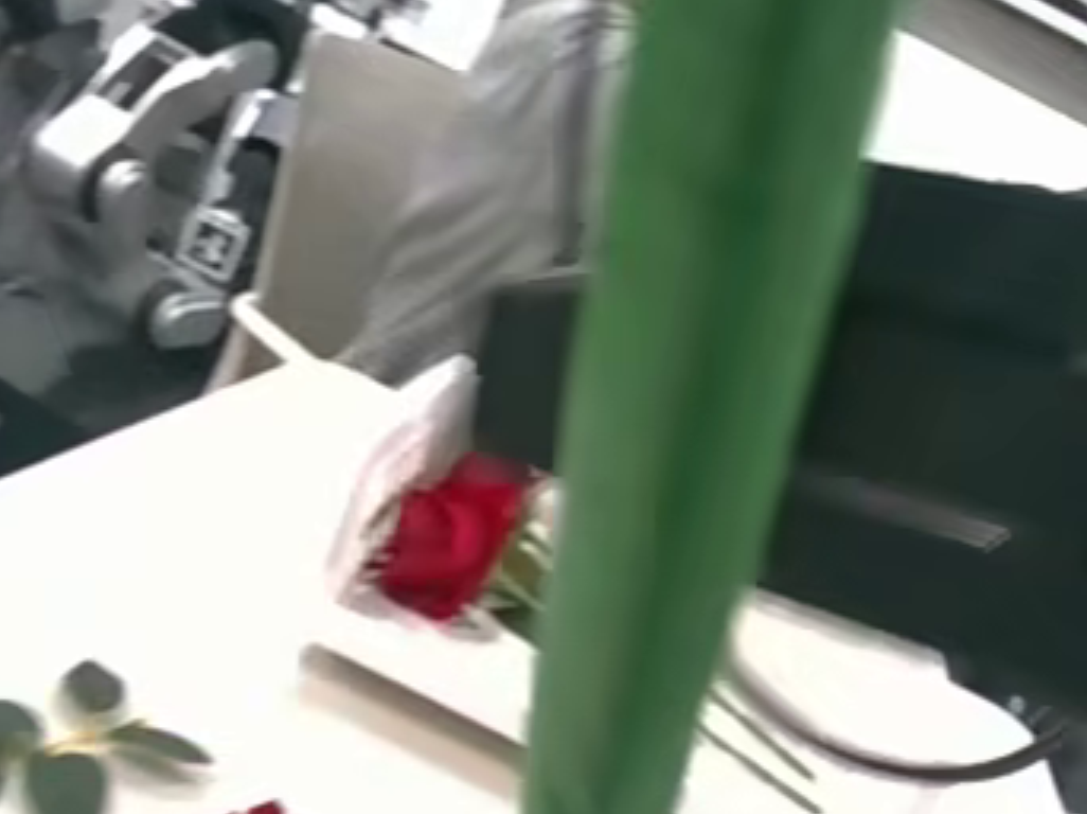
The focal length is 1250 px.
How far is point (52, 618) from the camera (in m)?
0.600
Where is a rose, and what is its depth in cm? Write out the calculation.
Position in the image: (446, 548)
Edges: (401, 509), (500, 559)
Size in pixels = sqrt((500 - 401)^2 + (559 - 509)^2) = 111 px
Physical size: about 6.5 cm
Distance from the camera = focal length * physical size / size in pixels = 1250 * 6.5 / 111 = 73.2 cm
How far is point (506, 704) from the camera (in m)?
0.653
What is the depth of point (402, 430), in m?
0.725
